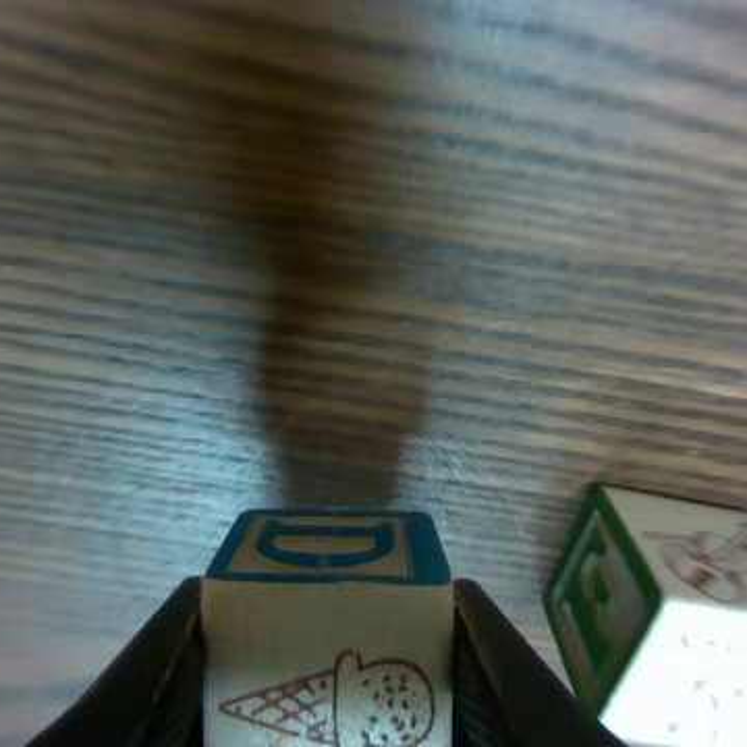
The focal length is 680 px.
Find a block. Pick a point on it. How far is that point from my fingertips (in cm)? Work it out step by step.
Where the fingertips would meet: at (324, 617), depth ≈ 9.5 cm
Block: at (328, 619), depth ≈ 7.7 cm
Ahead = object depth - fingertip depth = 7.7 - 9.5 = -1.8 cm
Right of the fingertips ≈ 0.1 cm
Down from the fingertips ≈ -0.7 cm
Total distance = √(ahead² + right² + down²) = √((-1.8)² + 0.1² + (-0.7)²) = 1.9 cm
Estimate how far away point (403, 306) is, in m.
0.107
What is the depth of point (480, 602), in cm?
8.4
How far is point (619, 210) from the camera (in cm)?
10.0
